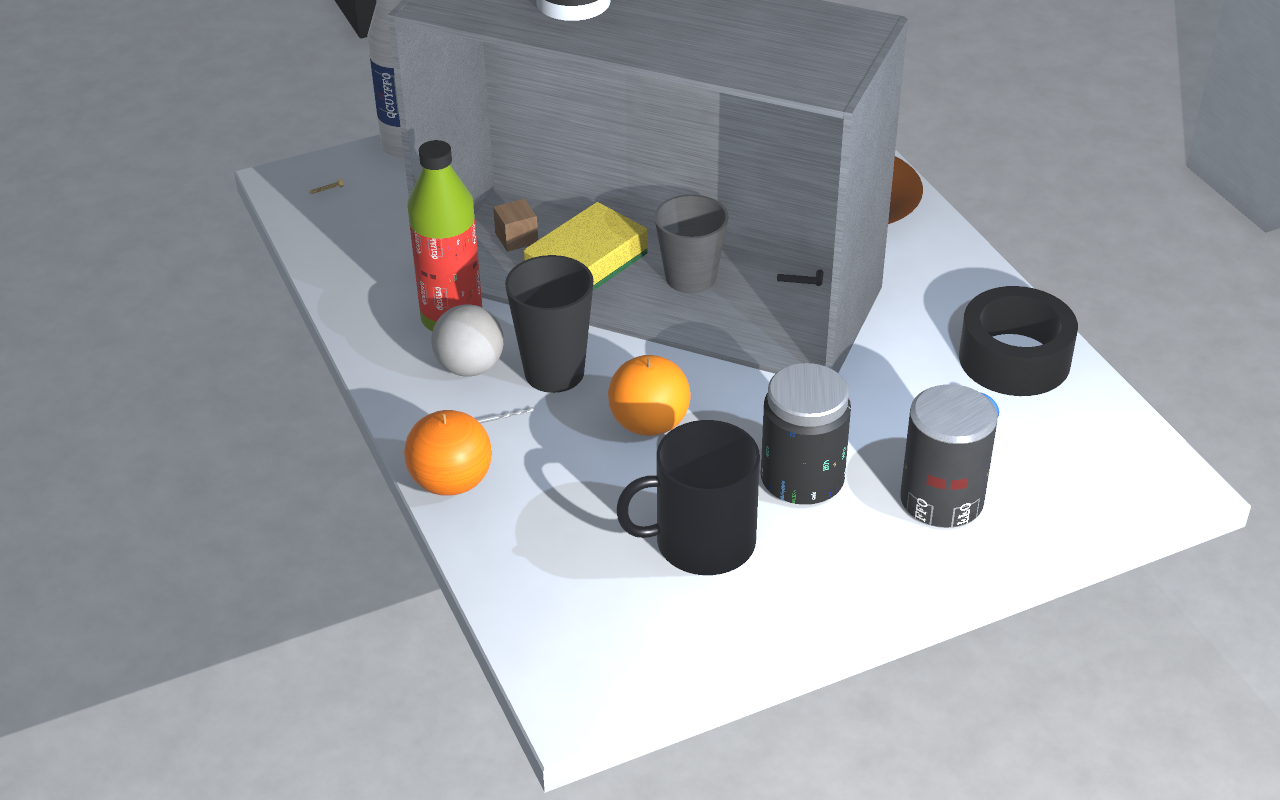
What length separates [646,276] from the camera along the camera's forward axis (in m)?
1.884

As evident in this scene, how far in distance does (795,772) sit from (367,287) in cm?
100.9

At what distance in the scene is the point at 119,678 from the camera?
264.9cm

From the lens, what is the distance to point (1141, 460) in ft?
5.533

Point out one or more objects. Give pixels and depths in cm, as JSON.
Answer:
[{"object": "mug", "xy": [699, 514], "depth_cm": 153.9}, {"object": "hex key", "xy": [802, 279], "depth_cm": 186.9}]

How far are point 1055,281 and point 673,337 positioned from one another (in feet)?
5.426

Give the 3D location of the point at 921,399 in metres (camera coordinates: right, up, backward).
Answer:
(0.241, 0.000, -1.587)

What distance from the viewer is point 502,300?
186.3cm

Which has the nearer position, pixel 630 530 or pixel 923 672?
pixel 630 530

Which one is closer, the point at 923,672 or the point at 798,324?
the point at 798,324

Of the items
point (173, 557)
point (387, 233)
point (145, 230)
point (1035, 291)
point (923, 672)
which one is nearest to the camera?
point (1035, 291)

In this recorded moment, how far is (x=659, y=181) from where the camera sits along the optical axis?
6.243 feet

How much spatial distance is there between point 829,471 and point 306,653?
1.278m

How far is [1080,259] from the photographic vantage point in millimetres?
3346

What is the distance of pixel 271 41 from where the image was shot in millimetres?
3935

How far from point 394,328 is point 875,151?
1.665 feet

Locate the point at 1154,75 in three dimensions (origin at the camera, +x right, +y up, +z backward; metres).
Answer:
(1.055, 0.666, -3.798)

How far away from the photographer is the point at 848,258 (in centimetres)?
169.1
